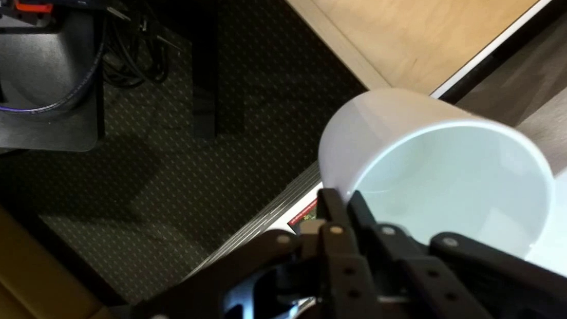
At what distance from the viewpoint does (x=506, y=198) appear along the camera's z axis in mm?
191

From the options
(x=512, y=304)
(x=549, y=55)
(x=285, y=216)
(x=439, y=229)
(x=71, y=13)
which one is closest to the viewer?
(x=512, y=304)

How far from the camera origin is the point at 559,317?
9.5 centimetres

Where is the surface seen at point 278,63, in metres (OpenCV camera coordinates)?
(-0.017, -0.292, 1.158)

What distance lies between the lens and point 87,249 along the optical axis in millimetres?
1305

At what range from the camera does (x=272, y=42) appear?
3.792 feet

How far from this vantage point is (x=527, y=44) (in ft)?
2.780

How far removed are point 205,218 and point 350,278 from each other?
119.3 cm

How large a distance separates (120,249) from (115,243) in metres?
0.028

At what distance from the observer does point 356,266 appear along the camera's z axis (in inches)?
3.90

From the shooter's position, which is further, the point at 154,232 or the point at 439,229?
the point at 154,232

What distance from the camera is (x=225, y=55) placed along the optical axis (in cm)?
117.3

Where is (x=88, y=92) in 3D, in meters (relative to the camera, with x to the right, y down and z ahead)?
(-0.233, -0.080, 0.448)

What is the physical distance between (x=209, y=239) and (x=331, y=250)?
119.3 centimetres

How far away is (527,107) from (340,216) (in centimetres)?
55.1

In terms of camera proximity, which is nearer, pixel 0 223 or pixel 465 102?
pixel 465 102

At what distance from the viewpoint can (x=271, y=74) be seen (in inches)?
45.76

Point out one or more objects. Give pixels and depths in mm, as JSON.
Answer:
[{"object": "cup", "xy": [383, 123], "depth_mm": 172}]
